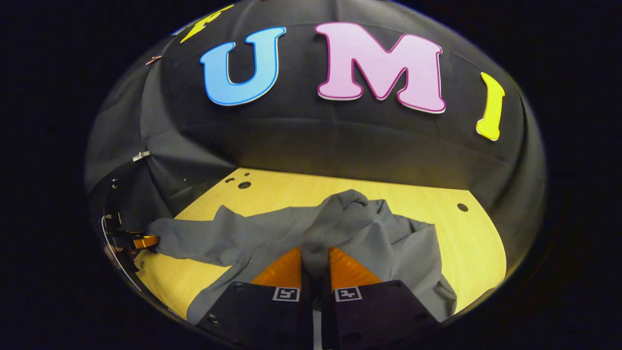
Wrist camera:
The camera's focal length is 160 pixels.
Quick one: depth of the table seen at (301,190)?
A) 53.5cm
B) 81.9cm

A)

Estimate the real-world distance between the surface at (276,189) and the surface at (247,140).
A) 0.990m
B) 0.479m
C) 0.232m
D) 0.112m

C)

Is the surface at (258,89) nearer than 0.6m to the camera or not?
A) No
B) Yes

B)

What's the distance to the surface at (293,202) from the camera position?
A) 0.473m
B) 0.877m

A)

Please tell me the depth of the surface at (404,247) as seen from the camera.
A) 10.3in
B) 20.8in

A)

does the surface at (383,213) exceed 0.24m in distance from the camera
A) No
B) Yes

B)

